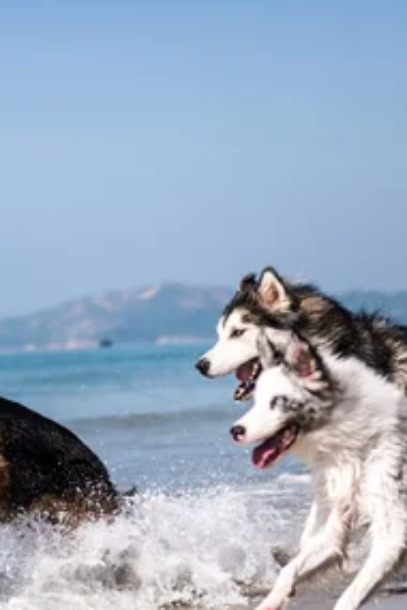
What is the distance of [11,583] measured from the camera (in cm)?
924

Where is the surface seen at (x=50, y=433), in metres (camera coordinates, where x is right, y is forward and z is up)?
(-0.99, 9.86, -0.83)

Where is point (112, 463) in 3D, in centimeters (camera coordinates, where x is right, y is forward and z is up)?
(-109, 1823, -190)

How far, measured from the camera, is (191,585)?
8936 millimetres

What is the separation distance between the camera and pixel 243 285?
888cm

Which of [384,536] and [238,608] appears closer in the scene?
[384,536]

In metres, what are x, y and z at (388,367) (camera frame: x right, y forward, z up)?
(1.09, 8.93, -0.36)

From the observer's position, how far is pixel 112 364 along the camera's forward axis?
253ft

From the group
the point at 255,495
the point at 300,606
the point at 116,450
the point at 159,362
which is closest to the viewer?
the point at 300,606

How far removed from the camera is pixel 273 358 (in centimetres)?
642

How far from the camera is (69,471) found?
32.1 ft

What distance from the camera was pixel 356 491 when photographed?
634 centimetres

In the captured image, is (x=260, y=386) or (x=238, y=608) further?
(x=238, y=608)

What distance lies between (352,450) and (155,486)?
8723 millimetres

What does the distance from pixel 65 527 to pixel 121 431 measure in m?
14.6

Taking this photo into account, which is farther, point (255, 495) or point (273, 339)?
point (255, 495)

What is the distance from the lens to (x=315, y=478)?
21.3ft

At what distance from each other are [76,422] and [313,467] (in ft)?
67.4

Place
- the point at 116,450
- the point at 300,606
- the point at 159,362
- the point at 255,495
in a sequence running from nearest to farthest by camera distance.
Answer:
the point at 300,606 → the point at 255,495 → the point at 116,450 → the point at 159,362

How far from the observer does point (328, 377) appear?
246 inches

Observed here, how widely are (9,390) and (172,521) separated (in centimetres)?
3874

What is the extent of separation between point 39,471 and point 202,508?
4.06 feet

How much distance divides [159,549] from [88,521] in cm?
54
